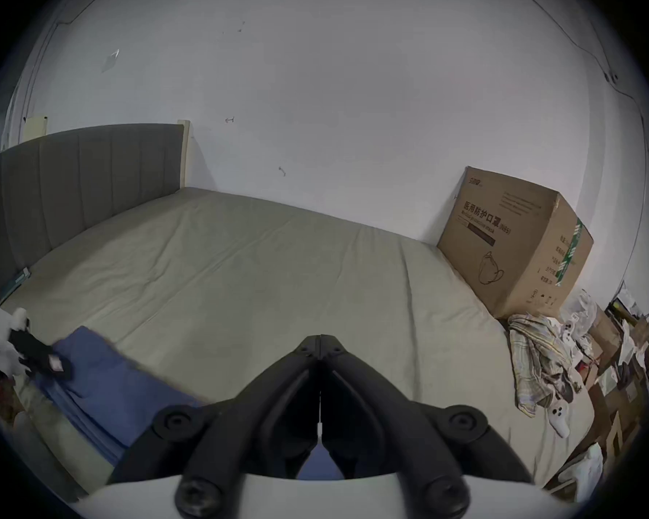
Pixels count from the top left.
Depth estimate for the surface at <422, 257>, please. In cm, please. Leave out the unit.
84.9
Depth estimate for the surface at <470, 334>, please. In cm, please. Leave out the unit.
45.2
Depth estimate for the surface at <211, 317>, please. In cm, please. Leave out the unit.
32.6
Depth estimate for the surface at <300, 377>, please. In cm, please. Leave out the unit.
6.9
Depth estimate for the surface at <224, 419>, please. In cm, please. Leave out the unit.
4.6
Depth estimate for the surface at <250, 200>, please. In cm, please. Leave out the unit.
93.7
What's the distance to the surface at <265, 74> from the camera position? In cm, please. Leave out the unit.
69.5
